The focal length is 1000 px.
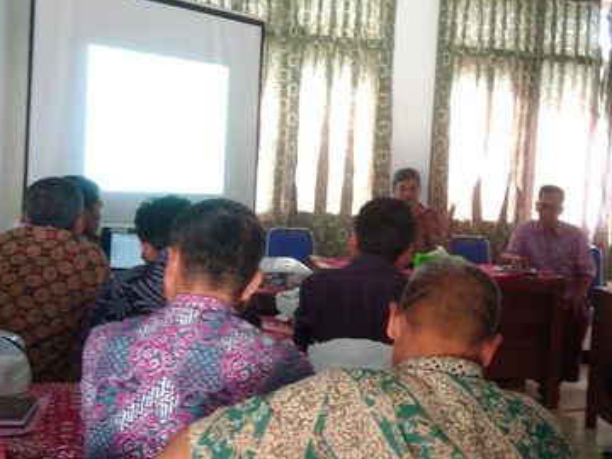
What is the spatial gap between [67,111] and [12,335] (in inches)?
122

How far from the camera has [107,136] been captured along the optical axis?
597cm

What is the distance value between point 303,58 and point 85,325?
423cm

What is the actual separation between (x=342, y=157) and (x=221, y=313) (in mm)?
5320

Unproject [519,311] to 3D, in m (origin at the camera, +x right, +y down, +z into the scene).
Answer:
(1.27, 0.49, 5.84)

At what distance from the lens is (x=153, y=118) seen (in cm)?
627

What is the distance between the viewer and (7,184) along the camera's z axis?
236 inches

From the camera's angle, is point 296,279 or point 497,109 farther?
point 497,109

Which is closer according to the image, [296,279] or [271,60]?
[296,279]

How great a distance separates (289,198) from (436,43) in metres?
1.54

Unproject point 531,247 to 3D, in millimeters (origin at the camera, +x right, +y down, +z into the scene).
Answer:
(1484, 118, 6473)

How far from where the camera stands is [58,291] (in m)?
3.22

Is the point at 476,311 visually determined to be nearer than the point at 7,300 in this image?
Yes

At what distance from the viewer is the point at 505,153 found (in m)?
7.21

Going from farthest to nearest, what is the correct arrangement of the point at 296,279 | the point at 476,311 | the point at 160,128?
1. the point at 160,128
2. the point at 296,279
3. the point at 476,311

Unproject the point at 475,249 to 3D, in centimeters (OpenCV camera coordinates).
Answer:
(114, 13, 665)

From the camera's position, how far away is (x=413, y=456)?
150 cm

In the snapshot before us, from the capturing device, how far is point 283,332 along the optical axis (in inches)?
142

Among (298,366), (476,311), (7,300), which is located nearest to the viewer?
(476,311)

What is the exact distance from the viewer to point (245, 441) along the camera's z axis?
1.50 meters

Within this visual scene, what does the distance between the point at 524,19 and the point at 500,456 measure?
606 cm

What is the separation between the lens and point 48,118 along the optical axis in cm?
567

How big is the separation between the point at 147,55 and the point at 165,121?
0.43 metres
